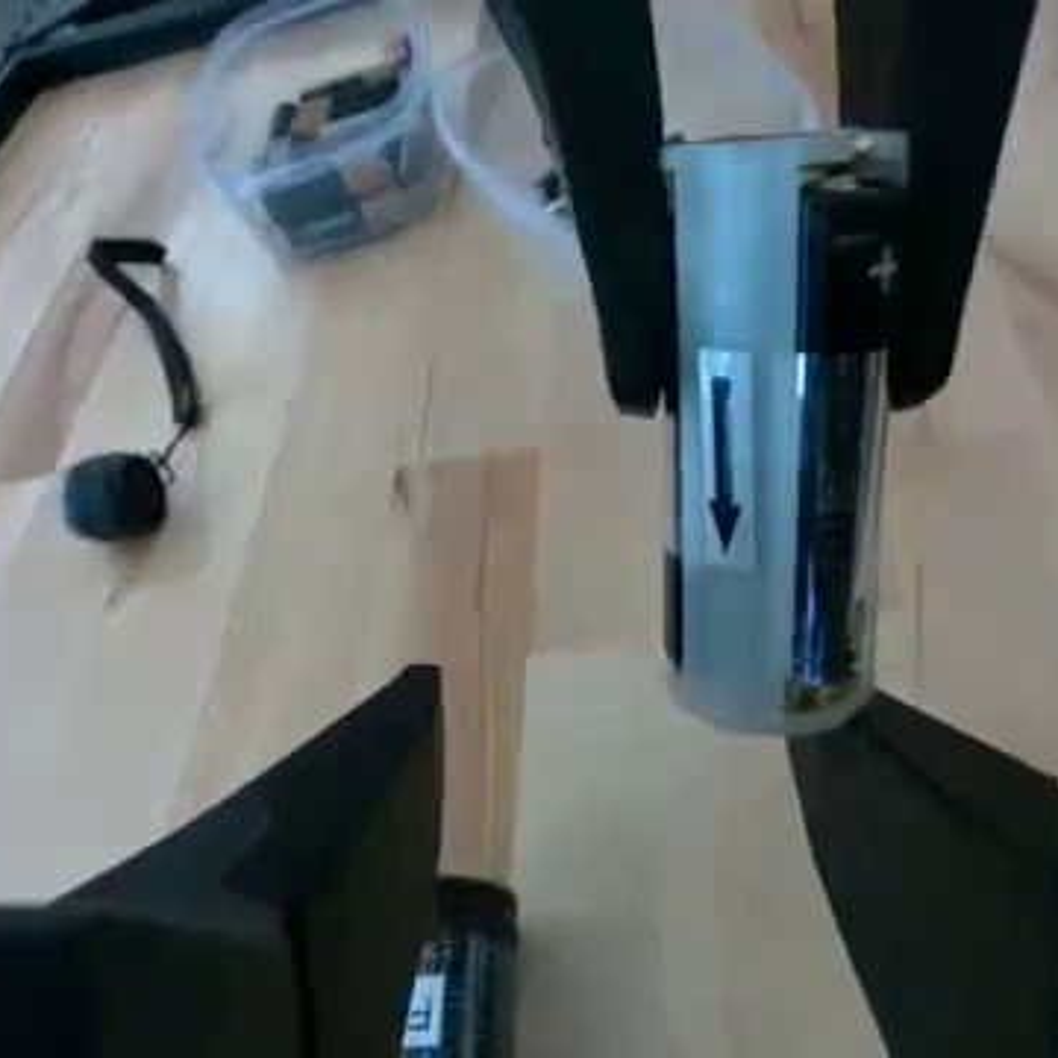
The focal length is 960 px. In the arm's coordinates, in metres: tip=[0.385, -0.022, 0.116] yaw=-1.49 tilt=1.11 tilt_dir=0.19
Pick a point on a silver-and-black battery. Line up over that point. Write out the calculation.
Silver-and-black battery: at (768, 442)
Where the gripper would land: (711, 994)
Error right in the image ≈ 0.019 m
Error up in the image ≈ -0.004 m
Image right, in the arm's axes = (cos(yaw), sin(yaw)) = (cos(-1.49), sin(-1.49)) = (0.081, -0.997)
Image up, in the arm's axes = (-sin(yaw), cos(yaw)) = (0.997, 0.081)
Move = error right · image right + error up · image up = 0.019 · (0.081, -0.997) + (-0.004) · (0.997, 0.081) = (-0.002, -0.019) m
Goal = tip + move = (0.385, -0.022) + (-0.002, -0.019) = (0.383, -0.041) m
Length of the move = √((-0.002)² + (-0.019)²) = 0.019 m
Lined up already (within 0.02 m)? 0.019 < 0.02, so yes
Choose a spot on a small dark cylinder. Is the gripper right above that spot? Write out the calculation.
Small dark cylinder: at (454, 985)
Where the gripper would land: (711, 994)
Error right in the image ≈ -0.047 m
Error up in the image ≈ 0.000 m
Image right, in the arm's axes = (cos(yaw), sin(yaw)) = (cos(-1.49), sin(-1.49)) = (0.081, -0.997)
Image up, in the arm's axes = (-sin(yaw), cos(yaw)) = (0.997, 0.081)
Move = error right · image right + error up · image up = -0.047 · (0.081, -0.997) + 0.000 · (0.997, 0.081) = (-0.004, 0.047) m
Goal = tip + move = (0.385, -0.022) + (-0.004, 0.047) = (0.381, 0.025) m
Length of the move = √((-0.004)² + 0.047²) = 0.047 m
Lined up (within 0.02 m)? 0.047 ≥ 0.02, so no
